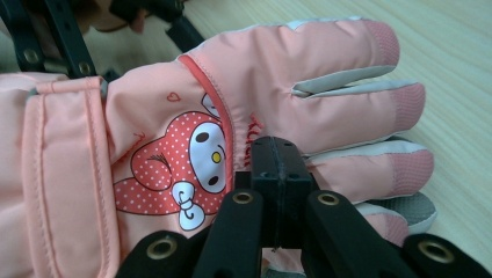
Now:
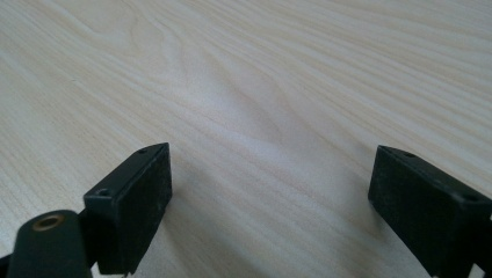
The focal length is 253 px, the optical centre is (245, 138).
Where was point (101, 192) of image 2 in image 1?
on the gripper
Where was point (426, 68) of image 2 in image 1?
out of view
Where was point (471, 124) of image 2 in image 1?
out of view
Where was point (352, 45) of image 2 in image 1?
out of view
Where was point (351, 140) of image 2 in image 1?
out of view
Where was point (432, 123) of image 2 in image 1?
out of view
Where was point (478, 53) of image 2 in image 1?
out of view
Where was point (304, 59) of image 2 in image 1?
out of view
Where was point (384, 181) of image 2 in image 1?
on the gripper
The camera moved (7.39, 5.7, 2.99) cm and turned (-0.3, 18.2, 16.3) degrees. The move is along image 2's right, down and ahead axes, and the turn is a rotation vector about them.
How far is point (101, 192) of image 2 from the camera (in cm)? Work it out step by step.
In image 1: it moves with the camera, so can't triangulate
Depth ≈ 5.8 cm
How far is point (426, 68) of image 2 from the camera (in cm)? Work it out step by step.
In image 1: out of view, so can't triangulate
Depth ≈ 13.6 cm
